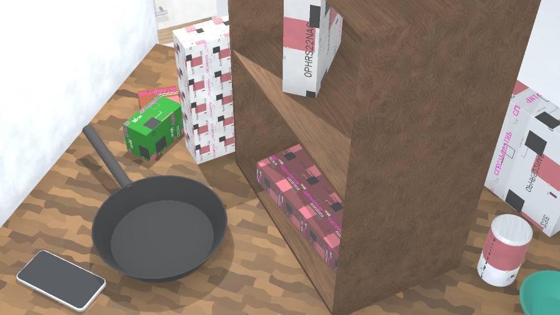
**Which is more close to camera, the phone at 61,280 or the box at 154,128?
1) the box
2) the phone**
2

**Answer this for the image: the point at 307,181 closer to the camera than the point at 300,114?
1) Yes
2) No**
2

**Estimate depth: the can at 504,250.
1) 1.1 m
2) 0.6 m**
1

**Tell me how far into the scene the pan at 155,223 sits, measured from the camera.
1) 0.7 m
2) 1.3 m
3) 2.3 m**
2

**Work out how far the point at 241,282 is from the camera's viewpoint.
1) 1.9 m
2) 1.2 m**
2

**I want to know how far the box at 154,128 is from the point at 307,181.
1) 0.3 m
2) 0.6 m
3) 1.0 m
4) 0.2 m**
1

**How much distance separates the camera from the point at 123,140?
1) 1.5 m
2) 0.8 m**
1

